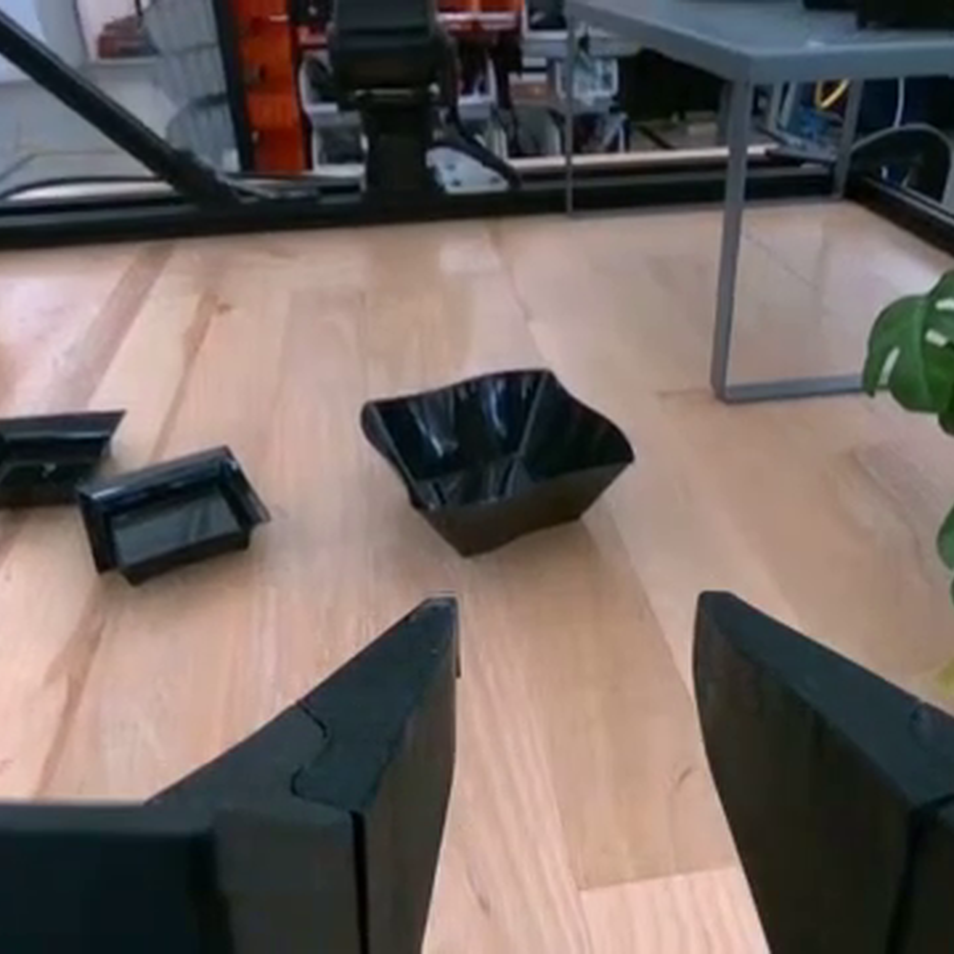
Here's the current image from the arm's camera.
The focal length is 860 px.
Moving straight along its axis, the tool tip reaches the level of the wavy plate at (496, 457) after 252 mm.
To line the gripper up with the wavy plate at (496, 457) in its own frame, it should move 4 mm to the left and 64 mm down.
